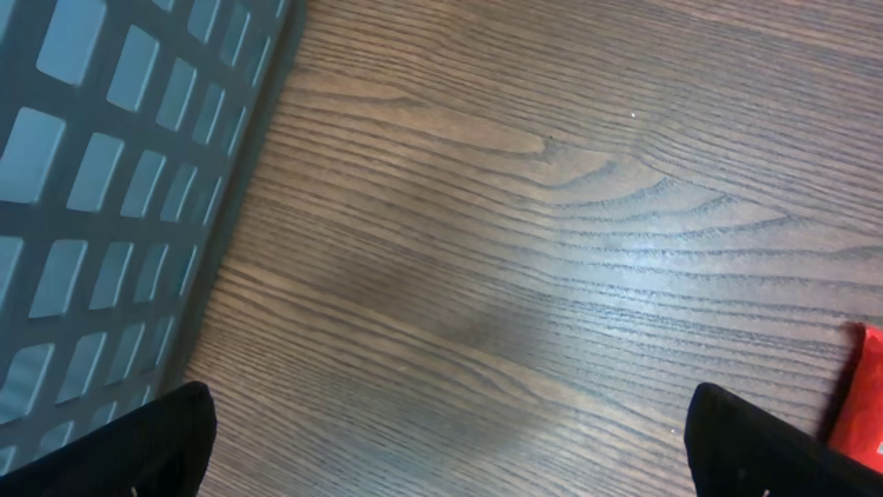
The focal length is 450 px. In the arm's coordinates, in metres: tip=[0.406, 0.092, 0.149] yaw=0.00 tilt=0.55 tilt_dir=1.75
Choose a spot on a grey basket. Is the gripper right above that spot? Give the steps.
Grey basket: pixel (142, 80)
Going straight down, the gripper lands at: (471, 333)
Offset right in the image ≈ -0.104 m
Offset up in the image ≈ 0.092 m
Image right, in the arm's axes = (cos(yaw), sin(yaw)) = (cos(0.00), sin(0.00)) = (1.000, 0.000)
Image up, in the arm's axes = (-sin(yaw), cos(yaw)) = (0.000, 1.000)
Move = offset right * image right + offset up * image up = -0.104 * (1.000, 0.000) + 0.092 * (0.000, 1.000) = (-0.104, 0.092) m
Target = tip + move = (0.406, 0.092) + (-0.104, 0.092) = (0.302, 0.184) m
Distance to move = sqrt((-0.104)^2 + 0.092^2) = 0.139 m
Lined up (within 0.02 m)? 0.139 >= 0.02, so no
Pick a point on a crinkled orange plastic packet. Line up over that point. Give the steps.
Crinkled orange plastic packet: pixel (857, 436)
Going straight down, the gripper lands at: (471, 333)
Offset right in the image ≈ 0.182 m
Offset up in the image ≈ -0.043 m
Image right, in the arm's axes = (cos(yaw), sin(yaw)) = (cos(0.00), sin(0.00)) = (1.000, 0.000)
Image up, in the arm's axes = (-sin(yaw), cos(yaw)) = (0.000, 1.000)
Move = offset right * image right + offset up * image up = 0.182 * (1.000, 0.000) + (-0.043) * (0.000, 1.000) = (0.182, -0.043) m
Target = tip + move = (0.406, 0.092) + (0.182, -0.043) = (0.588, 0.049) m
Distance to move = sqrt(0.182^2 + (-0.043)^2) = 0.187 m
Lined up before moving (within 0.02 m)? 0.187 >= 0.02, so no
